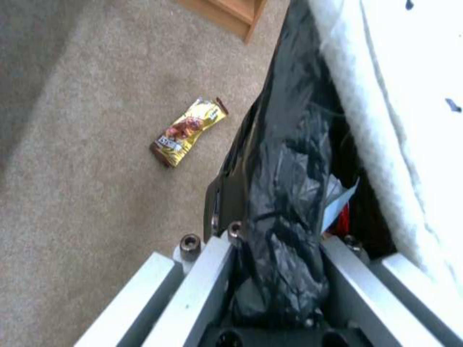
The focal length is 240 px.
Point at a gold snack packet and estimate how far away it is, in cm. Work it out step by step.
Position in the image: (177, 140)
Edge pixels: (159, 159), (219, 99)
Span in pixels = sqrt((219 - 159)**2 + (159 - 99)**2) = 85 px
Physical span ~ 19.4 cm
Distance = focal length * physical span / span in pixels = 240 * 19.4 / 85 = 54.8 cm
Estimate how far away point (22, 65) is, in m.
0.484
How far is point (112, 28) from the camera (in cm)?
58.9
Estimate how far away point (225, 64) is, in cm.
70.8
